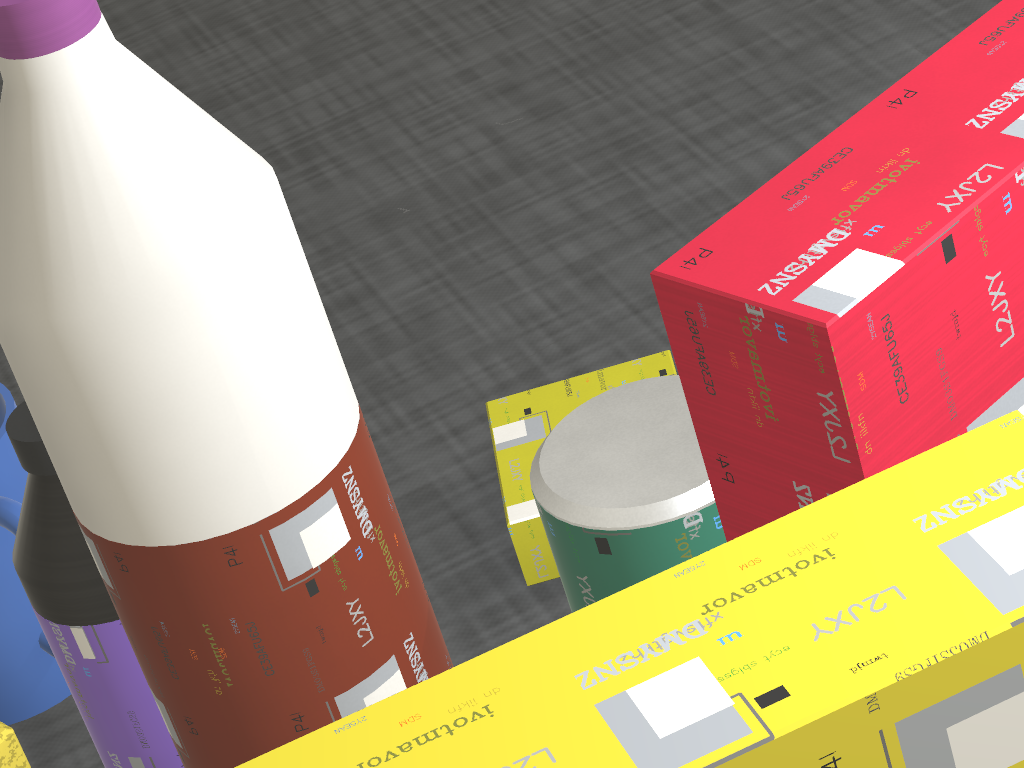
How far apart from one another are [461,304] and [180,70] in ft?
1.040

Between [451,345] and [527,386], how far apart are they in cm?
5.2

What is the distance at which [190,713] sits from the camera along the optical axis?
34.10 inches

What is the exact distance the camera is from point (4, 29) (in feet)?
2.524

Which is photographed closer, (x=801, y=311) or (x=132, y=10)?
(x=801, y=311)

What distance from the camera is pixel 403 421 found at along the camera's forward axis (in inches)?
44.75

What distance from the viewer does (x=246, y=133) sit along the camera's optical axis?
137.6 centimetres

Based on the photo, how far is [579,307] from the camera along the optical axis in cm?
117.1

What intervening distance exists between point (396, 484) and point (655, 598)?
1.872 feet

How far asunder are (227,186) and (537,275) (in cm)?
41.5

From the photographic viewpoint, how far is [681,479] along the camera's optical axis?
0.863 meters

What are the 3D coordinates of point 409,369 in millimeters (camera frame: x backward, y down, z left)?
(-1167, -6, 40)

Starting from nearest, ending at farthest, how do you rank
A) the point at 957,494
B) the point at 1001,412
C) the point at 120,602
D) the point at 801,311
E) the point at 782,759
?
the point at 782,759 → the point at 957,494 → the point at 801,311 → the point at 1001,412 → the point at 120,602

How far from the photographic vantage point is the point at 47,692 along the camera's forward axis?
1.041 meters

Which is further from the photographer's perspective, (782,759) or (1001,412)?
(1001,412)

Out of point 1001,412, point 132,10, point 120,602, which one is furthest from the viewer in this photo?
point 132,10

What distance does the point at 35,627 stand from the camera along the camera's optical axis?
3.379 ft

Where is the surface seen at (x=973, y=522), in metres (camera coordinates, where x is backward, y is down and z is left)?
(-0.529, 0.025, -0.083)

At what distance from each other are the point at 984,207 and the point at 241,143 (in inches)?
8.18

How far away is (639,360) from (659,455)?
0.200 metres

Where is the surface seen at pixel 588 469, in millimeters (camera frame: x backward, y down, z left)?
(-880, 25, -23)

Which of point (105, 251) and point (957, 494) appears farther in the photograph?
point (105, 251)

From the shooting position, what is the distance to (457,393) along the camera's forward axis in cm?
114.3
